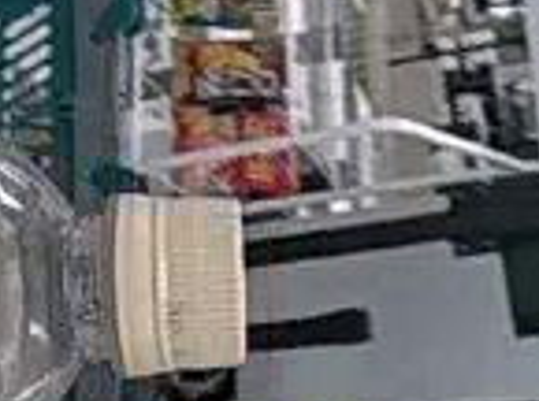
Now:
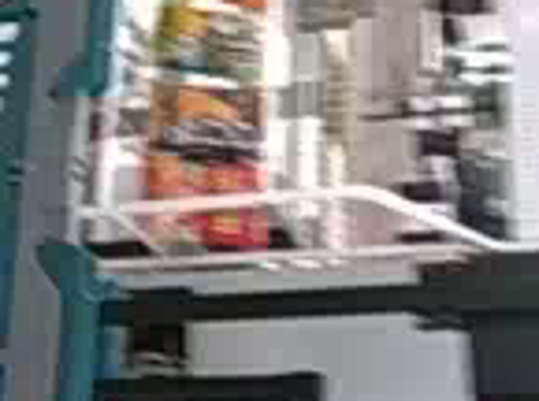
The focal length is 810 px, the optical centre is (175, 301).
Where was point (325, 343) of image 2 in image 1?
[367, 281]
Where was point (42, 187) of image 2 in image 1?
[93, 119]
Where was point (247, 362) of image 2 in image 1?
[293, 306]
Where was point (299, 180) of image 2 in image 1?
[326, 122]
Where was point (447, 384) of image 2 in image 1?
[491, 314]
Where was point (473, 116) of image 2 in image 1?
[503, 50]
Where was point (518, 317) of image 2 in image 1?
out of view
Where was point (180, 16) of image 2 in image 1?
out of view
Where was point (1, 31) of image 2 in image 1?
out of view
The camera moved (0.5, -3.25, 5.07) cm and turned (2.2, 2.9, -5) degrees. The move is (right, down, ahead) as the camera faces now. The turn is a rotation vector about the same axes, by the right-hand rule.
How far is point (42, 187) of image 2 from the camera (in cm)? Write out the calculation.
In image 1: (93, 119)
Lens distortion: small
Without the rotation = (93, 119) rotated by (-2.2, -2.9, 5) degrees = (67, 142)
Disparity in y = 142 - 187 = -45 px
Pixels from centre = 142 - 301 = -159 px
Depth = (focal length × move down - pixels from centre × move ahead) / disparity = (810 × (-3.25) - (-159) × 5.07) / (-45) = (-2632.5 - (-806.13)) / (-45) = -1826.37 / (-45) = 40.6 cm
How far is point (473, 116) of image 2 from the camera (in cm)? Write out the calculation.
In image 1: (503, 50)
Lens distortion: small
Without the rotation = (503, 50) rotated by (-2.2, -2.9, 5) degrees = (472, 115)
Disparity in x = 472 - 473 = -1 px, too small to triangulate
Estimated depth ≈ 823.8 cm
